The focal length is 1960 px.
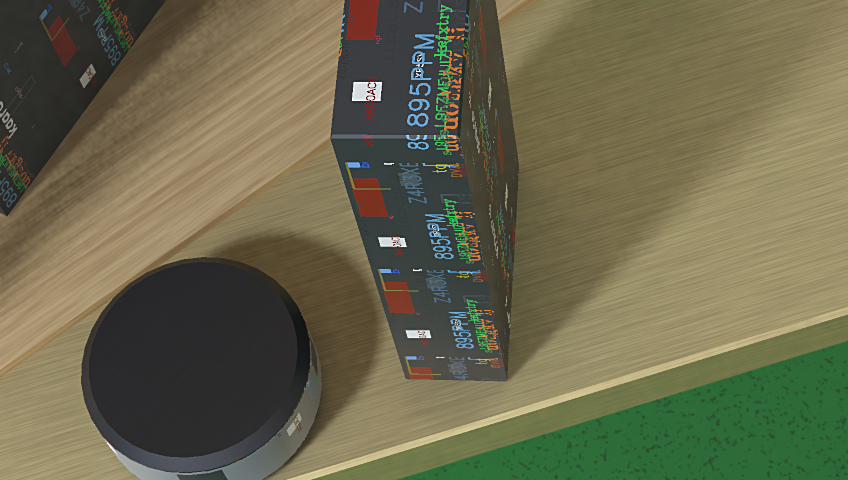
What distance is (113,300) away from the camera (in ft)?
2.391

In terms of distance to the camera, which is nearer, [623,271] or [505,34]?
[623,271]

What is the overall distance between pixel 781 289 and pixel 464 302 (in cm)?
13.7

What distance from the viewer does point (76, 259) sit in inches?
30.31

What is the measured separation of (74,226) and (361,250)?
0.378 ft

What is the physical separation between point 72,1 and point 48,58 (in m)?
0.024

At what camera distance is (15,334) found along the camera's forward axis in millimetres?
758

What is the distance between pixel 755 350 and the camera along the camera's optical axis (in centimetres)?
73.6

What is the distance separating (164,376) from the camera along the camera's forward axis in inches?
27.94

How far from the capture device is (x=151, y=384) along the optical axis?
70.9 cm

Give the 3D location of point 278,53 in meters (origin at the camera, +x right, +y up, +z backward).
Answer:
(-0.059, 0.076, -0.802)

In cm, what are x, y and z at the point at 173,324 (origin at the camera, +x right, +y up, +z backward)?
(-9.2, -3.1, -71.9)

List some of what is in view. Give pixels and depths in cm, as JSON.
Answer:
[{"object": "can", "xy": [202, 373], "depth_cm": 70.9}]

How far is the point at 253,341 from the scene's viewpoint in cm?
71.2

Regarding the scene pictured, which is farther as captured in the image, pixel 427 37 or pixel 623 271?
pixel 623 271

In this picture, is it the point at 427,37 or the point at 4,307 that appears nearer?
the point at 427,37

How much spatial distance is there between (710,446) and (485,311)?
3.162ft

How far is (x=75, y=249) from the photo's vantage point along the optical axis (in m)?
0.772
